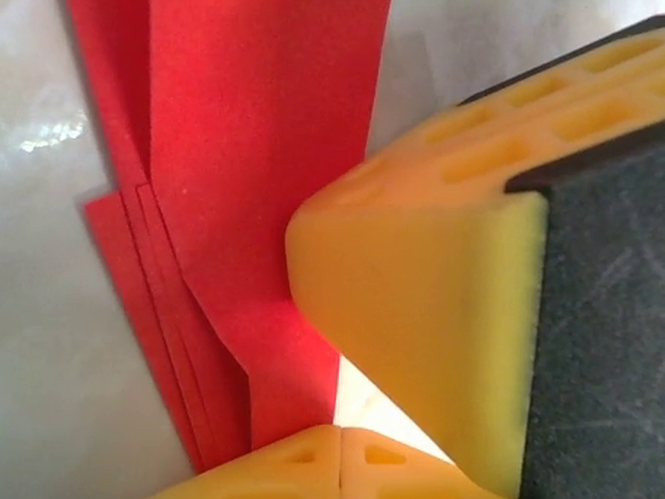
please estimate depth for the spot at pixel (304, 147)
a. 0.081 meters
b. 0.039 meters
a.
Measure how far the spot at pixel (560, 125) and the spot at pixel (440, 245) are from each other.
a. 0.095 meters
b. 0.022 meters
c. 0.059 meters
d. 0.036 meters
b.
Need the farther of the spot at pixel (464, 242) and the spot at pixel (236, 413) from the camera.
a. the spot at pixel (464, 242)
b. the spot at pixel (236, 413)
b.
Quick check: how far is the spot at pixel (464, 242) from the spot at pixel (304, 147)?
a. 0.037 meters
b. 0.018 meters
a.
Need depth of the spot at pixel (136, 479) from the camera.
a. 0.074 meters
b. 0.036 meters
a.
How much distance lies between the spot at pixel (418, 342) and the spot at pixel (236, 413), point to point?
a. 0.019 meters
b. 0.034 meters
c. 0.061 meters
d. 0.110 meters
b.
